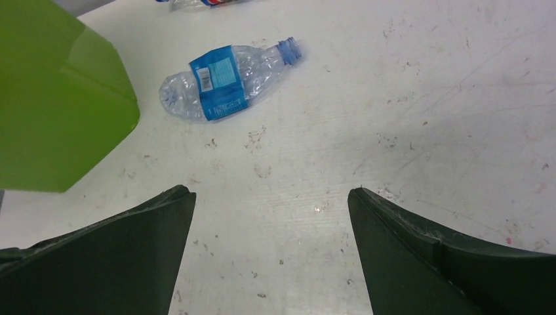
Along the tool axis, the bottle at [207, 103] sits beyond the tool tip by two hundred twenty-six millimetres.
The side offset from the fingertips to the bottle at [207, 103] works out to ninety millimetres left.
